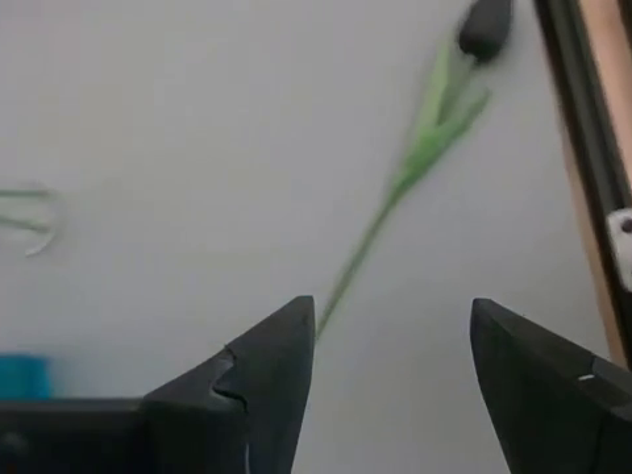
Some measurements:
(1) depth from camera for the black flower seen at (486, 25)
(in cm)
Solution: 26.8 cm
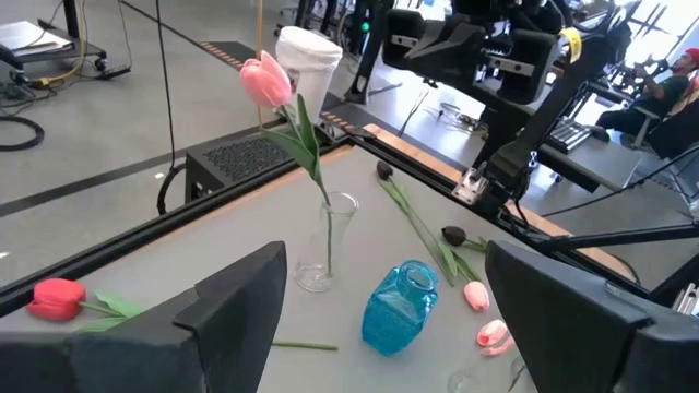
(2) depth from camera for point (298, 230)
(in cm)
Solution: 58.0 cm
